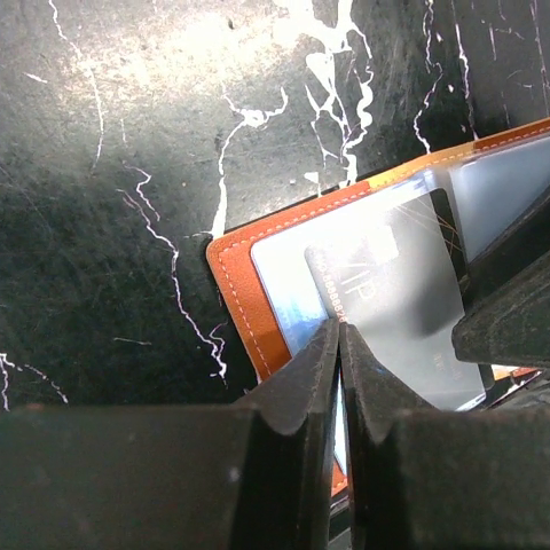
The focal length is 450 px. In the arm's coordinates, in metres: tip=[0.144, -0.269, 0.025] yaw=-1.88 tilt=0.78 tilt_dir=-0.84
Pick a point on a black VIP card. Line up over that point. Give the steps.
Black VIP card: at (386, 277)
Where the gripper would land: (323, 323)
Offset right in the image ≈ 0.019 m
Offset up in the image ≈ 0.017 m
Image right, in the arm's axes = (cos(yaw), sin(yaw)) = (cos(-1.88), sin(-1.88)) = (-0.304, -0.953)
Image up, in the arm's axes = (-sin(yaw), cos(yaw)) = (0.953, -0.304)
Move = offset right × image right + offset up × image up = 0.019 × (-0.304, -0.953) + 0.017 × (0.953, -0.304) = (0.010, -0.023) m
New position = tip + move = (0.144, -0.269) + (0.010, -0.023) = (0.154, -0.292) m
Distance to move = √(0.010² + (-0.023)²) = 0.025 m
Already lined up (within 0.02 m)? 0.025 ≥ 0.02, so no
